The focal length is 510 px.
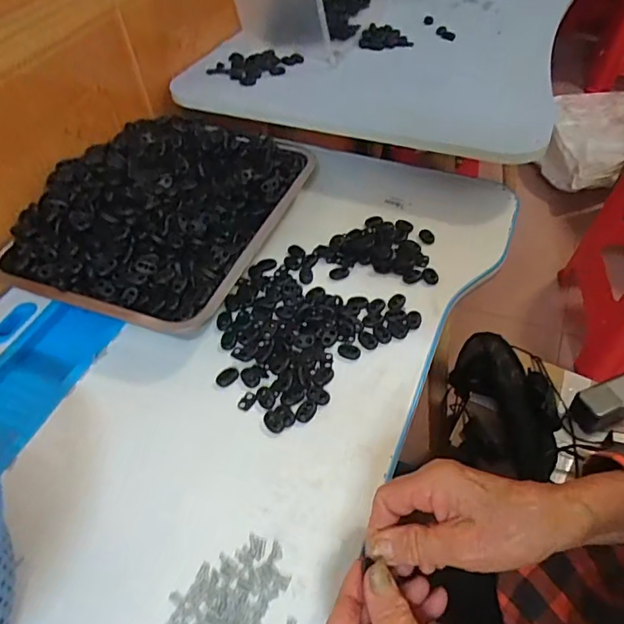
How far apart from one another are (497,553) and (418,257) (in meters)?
0.342

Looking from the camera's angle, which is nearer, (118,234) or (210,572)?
(210,572)

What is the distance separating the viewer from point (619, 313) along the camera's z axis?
42.21 inches

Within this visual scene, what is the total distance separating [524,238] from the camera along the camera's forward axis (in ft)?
5.121

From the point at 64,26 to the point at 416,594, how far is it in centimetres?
61.3

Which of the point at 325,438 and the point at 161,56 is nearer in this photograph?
the point at 325,438

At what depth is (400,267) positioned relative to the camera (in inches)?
21.48

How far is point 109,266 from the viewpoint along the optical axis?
0.498 m

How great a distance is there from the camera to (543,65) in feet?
3.612

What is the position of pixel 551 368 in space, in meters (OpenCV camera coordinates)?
(0.418, 0.099, 0.862)

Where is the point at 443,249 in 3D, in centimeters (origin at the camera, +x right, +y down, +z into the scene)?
(14.8, -6.9, 56.8)

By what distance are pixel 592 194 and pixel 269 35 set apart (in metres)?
1.386

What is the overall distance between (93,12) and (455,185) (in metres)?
0.447

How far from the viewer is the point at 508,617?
1.295 ft

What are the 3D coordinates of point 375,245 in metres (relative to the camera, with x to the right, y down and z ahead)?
(0.071, -0.072, 0.562)

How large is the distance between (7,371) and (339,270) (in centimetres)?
33.2

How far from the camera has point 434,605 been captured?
0.303m

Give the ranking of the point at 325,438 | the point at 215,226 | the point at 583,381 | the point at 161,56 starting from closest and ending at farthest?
the point at 325,438, the point at 215,226, the point at 161,56, the point at 583,381

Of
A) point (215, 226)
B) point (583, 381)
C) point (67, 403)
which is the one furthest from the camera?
point (583, 381)

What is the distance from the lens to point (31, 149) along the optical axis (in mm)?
554

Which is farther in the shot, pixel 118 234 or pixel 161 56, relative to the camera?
pixel 161 56

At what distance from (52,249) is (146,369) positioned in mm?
148

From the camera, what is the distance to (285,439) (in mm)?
422
